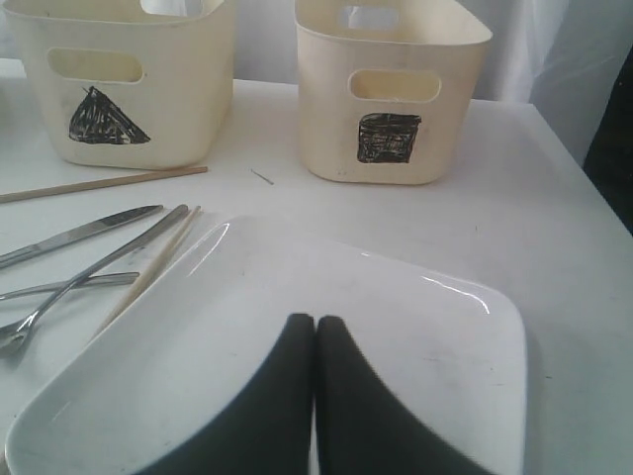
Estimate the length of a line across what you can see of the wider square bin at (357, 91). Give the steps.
Physical span ≈ 16.3 cm
Edge pixels: (299, 92), (472, 92)
Span in pixels = 472 - 299 = 173 px
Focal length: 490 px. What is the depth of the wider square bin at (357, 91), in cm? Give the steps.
Distance from the camera = focal length × physical span / span in pixels = 490 × 16.3 / 173 = 46.2 cm
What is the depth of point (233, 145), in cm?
56.7
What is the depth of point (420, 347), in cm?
32.8
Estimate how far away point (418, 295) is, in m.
0.363
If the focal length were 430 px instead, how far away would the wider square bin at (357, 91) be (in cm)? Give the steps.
Distance from the camera = focal length × physical span / span in pixels = 430 × 16.3 / 173 = 40.5 cm
